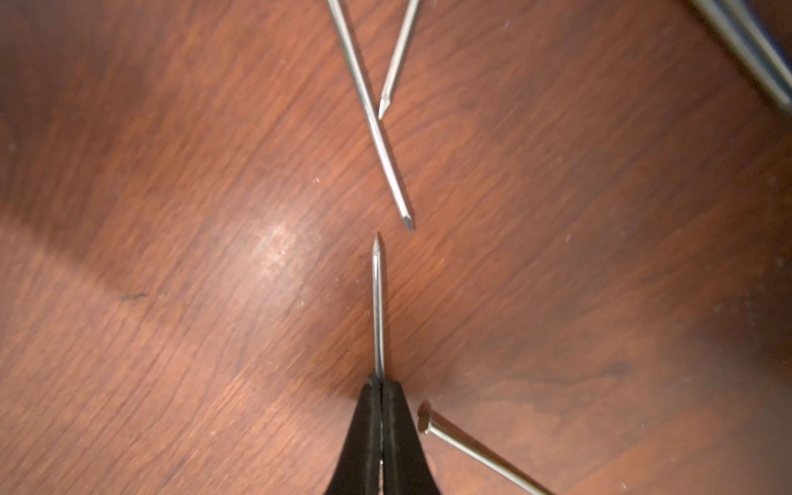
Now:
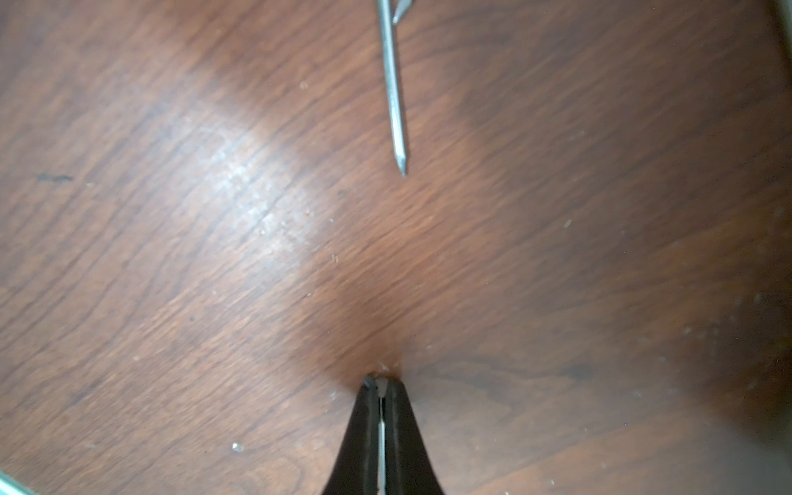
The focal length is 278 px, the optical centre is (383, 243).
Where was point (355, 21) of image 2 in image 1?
[348, 123]
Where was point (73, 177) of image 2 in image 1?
[148, 293]
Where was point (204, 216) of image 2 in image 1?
[252, 301]
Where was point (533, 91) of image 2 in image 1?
[507, 137]
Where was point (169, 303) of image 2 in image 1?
[234, 379]
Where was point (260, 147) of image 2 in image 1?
[289, 236]
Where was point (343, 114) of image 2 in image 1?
[352, 194]
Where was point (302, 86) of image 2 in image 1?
[314, 181]
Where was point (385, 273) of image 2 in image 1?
[413, 315]
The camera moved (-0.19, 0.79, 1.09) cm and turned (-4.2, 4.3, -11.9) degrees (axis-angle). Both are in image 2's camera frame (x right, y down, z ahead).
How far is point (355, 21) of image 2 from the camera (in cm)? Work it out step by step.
Same point in image 1: (348, 123)
Lens distortion: small, but non-square pixels can throw off triangulation
Depth ≈ 6.0 cm
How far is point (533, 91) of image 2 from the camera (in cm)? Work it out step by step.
Same point in image 1: (507, 137)
Lens distortion: small, but non-square pixels can throw off triangulation
Depth ≈ 6.6 cm
